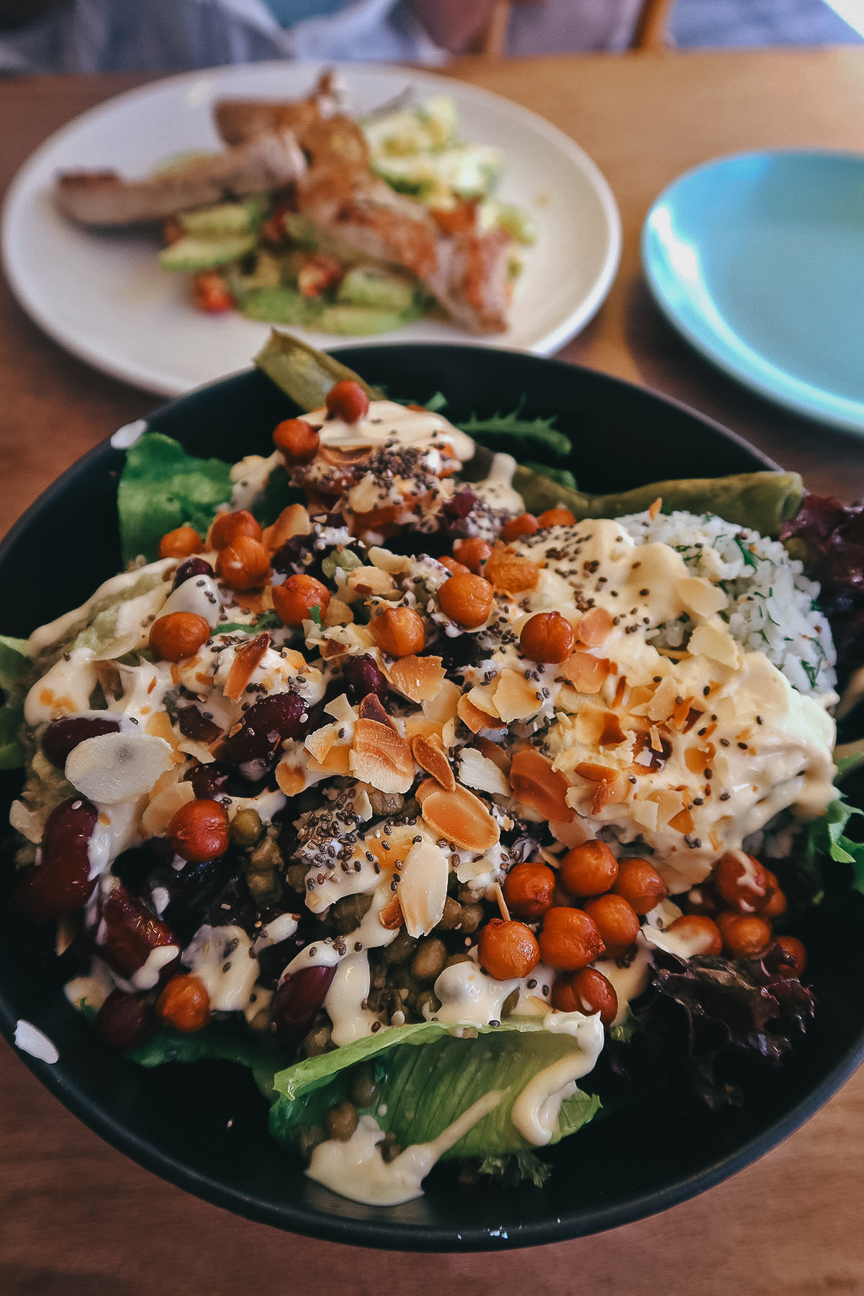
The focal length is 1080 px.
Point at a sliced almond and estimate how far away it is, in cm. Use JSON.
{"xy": [118, 766], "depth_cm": 16.9}
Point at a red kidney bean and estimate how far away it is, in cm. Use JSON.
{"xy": [60, 863], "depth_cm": 16.4}
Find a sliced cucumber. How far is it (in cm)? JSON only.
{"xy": [361, 320], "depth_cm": 28.9}
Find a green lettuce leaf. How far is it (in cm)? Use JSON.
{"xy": [434, 1082], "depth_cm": 16.6}
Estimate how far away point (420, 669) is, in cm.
18.1
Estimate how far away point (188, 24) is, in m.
0.418
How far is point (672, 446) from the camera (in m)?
0.216
